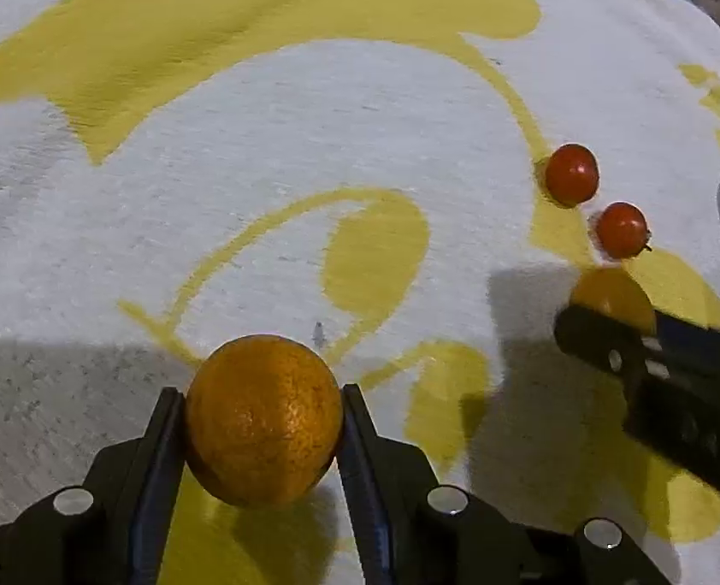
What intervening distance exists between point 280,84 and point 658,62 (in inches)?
11.47

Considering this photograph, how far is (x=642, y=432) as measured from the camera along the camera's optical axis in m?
0.123

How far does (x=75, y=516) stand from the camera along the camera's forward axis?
0.069 m

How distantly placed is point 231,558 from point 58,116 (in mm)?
172

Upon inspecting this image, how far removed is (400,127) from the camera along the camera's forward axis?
223mm

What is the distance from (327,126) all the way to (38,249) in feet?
0.408

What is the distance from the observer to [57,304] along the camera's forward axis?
0.153 m

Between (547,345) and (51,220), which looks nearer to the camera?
(51,220)

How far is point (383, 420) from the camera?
18.2 centimetres

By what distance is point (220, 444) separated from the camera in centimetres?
9.9

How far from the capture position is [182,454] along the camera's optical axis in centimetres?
10.4

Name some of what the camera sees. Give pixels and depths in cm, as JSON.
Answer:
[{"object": "oval fruit", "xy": [611, 297], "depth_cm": 18.7}]

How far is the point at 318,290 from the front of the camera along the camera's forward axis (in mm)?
189

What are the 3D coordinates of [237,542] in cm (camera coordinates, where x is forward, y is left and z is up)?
(15.3, 3.6, -8.1)

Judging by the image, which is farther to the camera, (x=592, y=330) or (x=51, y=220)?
(x=592, y=330)

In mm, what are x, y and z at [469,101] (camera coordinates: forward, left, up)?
(242, -56, 91)

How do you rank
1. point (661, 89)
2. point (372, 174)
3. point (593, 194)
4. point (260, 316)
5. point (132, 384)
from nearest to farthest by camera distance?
point (132, 384) < point (260, 316) < point (372, 174) < point (593, 194) < point (661, 89)

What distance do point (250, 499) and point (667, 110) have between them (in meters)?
0.348
